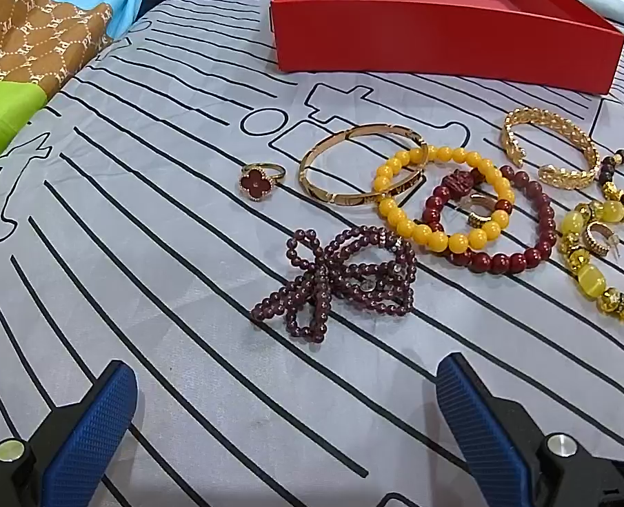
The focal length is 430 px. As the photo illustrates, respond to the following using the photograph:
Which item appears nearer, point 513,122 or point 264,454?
point 264,454

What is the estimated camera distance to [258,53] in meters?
0.281

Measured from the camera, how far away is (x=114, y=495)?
0.339 ft

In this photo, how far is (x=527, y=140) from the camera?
0.673 feet

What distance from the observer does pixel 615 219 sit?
165 mm

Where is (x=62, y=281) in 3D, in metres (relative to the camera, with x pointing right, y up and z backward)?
(-0.104, -0.012, -0.156)

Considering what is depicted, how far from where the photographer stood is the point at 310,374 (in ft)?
0.430

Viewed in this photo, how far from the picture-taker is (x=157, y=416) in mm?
121

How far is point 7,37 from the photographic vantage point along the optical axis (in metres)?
0.275

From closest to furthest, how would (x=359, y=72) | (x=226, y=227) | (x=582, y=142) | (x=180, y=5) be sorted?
(x=226, y=227)
(x=582, y=142)
(x=359, y=72)
(x=180, y=5)

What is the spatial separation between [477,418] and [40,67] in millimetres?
382

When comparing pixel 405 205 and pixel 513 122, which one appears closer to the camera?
pixel 405 205

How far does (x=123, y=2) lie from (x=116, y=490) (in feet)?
1.548

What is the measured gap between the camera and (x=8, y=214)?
0.599ft

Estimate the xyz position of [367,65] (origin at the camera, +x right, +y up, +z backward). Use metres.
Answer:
(0.036, 0.118, -0.248)

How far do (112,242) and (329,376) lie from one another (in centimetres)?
10.9

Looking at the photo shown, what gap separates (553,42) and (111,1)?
41.6 cm

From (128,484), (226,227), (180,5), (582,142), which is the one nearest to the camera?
(128,484)

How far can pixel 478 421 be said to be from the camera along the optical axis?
0.088 meters

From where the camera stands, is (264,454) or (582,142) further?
(582,142)

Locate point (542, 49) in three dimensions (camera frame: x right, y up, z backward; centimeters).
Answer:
(15.1, 12.9, -22.2)

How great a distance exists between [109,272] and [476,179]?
0.541 ft

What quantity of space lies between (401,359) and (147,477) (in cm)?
8.8
